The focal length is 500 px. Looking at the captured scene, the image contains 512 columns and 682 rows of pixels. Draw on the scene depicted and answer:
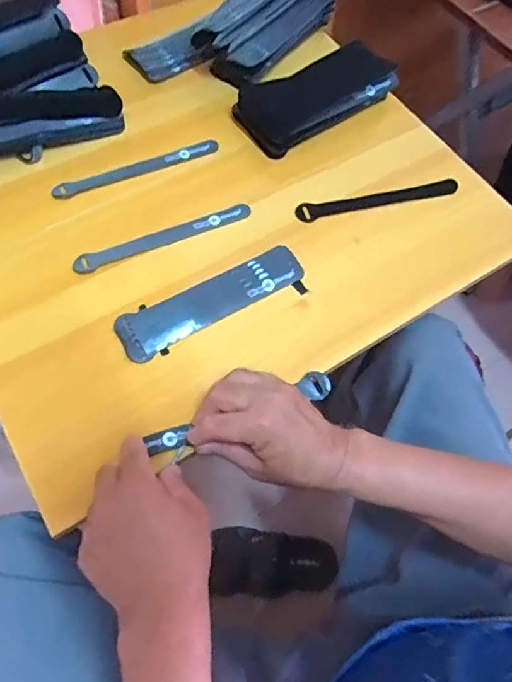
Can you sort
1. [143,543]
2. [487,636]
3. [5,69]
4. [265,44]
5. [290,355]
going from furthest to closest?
1. [265,44]
2. [5,69]
3. [290,355]
4. [487,636]
5. [143,543]

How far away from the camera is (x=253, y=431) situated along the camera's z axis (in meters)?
0.393

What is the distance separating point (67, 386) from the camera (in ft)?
1.505

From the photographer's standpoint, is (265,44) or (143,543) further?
(265,44)

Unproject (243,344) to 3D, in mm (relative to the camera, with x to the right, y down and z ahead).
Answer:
(-13, 3, 500)

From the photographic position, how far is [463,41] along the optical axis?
0.791 metres

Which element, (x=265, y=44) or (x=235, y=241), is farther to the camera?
(x=265, y=44)

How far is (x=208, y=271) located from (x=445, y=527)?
331 mm

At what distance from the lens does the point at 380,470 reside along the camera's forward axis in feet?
1.323

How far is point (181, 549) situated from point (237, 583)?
52.5cm

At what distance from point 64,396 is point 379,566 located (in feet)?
1.195

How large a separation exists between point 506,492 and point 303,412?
0.548 ft

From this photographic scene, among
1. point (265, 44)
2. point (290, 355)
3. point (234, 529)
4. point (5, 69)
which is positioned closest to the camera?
point (290, 355)

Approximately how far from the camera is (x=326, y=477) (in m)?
0.406

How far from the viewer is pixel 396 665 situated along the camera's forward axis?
0.370 meters

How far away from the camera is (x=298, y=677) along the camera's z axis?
0.444 meters

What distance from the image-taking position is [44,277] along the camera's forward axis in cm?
51.4

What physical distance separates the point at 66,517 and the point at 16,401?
11.3 centimetres

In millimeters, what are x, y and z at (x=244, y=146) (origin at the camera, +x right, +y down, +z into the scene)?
(-13, -237, 606)

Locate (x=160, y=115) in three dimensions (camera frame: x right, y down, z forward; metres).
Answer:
(-0.119, -0.281, 0.620)

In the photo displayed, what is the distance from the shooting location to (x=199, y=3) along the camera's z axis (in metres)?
0.766

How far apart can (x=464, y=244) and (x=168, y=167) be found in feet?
1.170

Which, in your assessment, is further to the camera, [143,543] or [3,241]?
[3,241]
